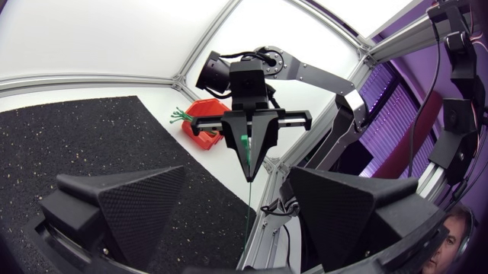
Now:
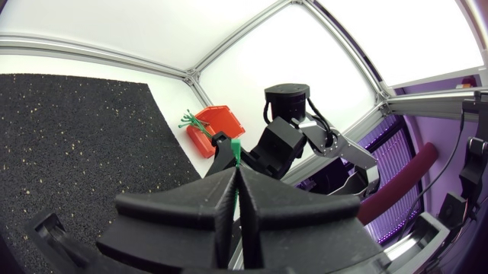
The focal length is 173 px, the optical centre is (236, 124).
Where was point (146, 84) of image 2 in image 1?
[135, 96]
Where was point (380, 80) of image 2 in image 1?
[356, 34]
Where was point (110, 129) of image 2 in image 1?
[108, 137]
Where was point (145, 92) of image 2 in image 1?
[135, 102]
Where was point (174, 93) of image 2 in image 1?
[164, 100]
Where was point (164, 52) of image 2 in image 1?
[146, 65]
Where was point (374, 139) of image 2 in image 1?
[376, 101]
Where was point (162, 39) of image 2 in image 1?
[141, 53]
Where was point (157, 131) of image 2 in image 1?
[153, 132]
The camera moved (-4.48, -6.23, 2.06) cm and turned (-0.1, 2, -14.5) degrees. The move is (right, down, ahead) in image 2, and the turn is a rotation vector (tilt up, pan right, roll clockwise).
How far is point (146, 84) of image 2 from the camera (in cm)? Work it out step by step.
Match in image 1: (135, 96)
Lens distortion: too large to triangulate
Estimated depth ≈ 52.5 cm
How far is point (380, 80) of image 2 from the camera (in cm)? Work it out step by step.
Match in image 1: (356, 34)
Lens distortion: too large to triangulate
Estimated depth ≈ 61.0 cm
